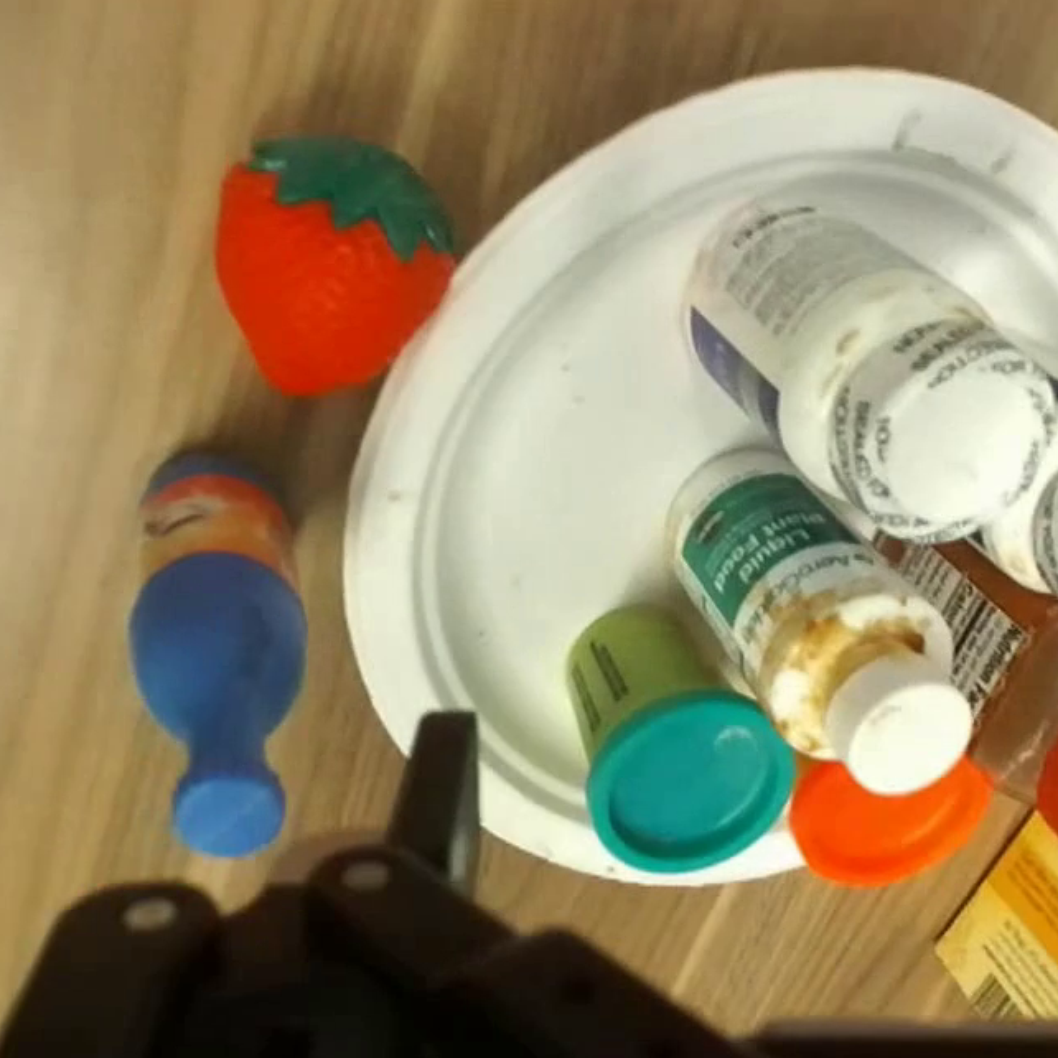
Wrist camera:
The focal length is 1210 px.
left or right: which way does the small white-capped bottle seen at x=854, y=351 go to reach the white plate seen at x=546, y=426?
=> left
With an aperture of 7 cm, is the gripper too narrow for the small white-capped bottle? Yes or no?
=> no
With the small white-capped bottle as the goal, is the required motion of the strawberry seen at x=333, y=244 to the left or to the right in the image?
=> right
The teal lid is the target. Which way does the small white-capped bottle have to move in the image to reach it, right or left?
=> left
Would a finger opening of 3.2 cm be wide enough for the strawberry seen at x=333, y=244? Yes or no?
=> no
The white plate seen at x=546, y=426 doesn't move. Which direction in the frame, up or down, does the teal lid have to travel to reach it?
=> up
